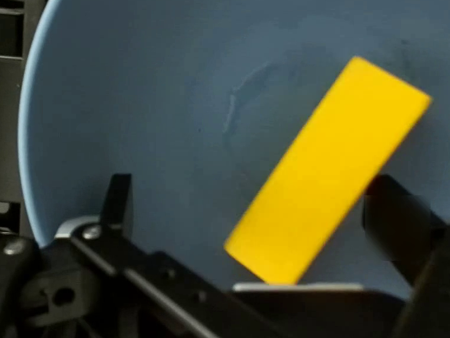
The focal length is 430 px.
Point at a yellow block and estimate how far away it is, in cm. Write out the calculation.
Position in the image: (370, 108)
Edge pixels: (250, 269), (394, 76)
Size in pixels = √((394 - 250)² + (269 - 76)²) = 241 px
Actual size ≈ 8.8 cm
Distance from the camera = focal length × actual size / size in pixels = 430 × 8.8 / 241 = 15.7 cm
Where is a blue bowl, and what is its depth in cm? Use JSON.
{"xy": [208, 21], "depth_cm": 17.0}
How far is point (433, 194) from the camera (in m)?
0.188
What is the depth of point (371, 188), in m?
0.155
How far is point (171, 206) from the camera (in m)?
0.184
